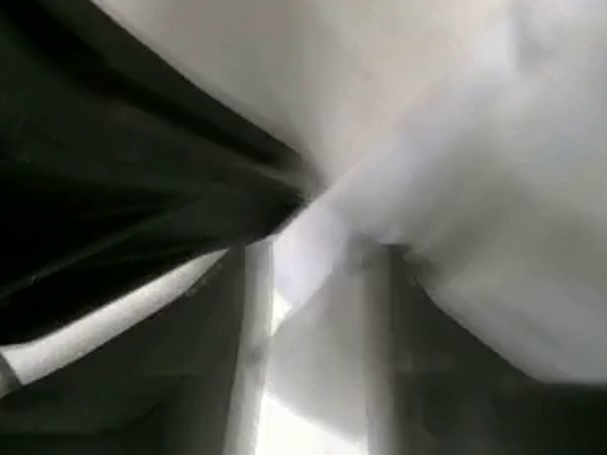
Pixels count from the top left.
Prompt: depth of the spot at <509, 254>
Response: 6.9 inches.

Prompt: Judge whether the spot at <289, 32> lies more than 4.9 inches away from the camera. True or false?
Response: True.

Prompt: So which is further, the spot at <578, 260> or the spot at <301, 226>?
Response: The spot at <301, 226>.

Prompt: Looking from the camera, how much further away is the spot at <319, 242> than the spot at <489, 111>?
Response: 1.9 inches.

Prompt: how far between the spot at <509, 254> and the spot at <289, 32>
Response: 3.0 inches.

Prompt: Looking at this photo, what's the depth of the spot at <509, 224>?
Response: 6.7 inches.

